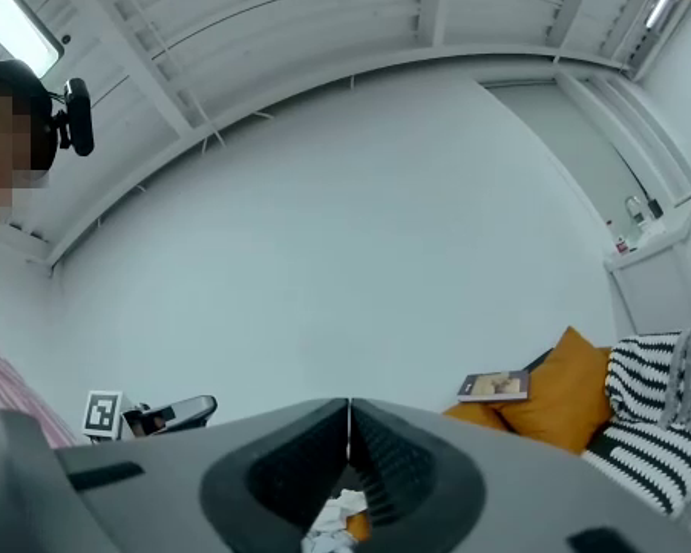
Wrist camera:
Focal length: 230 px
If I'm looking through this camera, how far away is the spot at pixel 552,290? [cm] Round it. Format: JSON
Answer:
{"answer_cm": 84}
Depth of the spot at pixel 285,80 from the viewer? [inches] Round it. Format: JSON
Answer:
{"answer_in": 45}
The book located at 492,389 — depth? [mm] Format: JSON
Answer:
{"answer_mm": 617}
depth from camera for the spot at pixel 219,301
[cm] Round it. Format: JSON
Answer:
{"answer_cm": 99}
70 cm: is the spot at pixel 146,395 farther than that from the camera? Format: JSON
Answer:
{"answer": true}
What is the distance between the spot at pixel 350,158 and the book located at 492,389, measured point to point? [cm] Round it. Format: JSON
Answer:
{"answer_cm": 118}
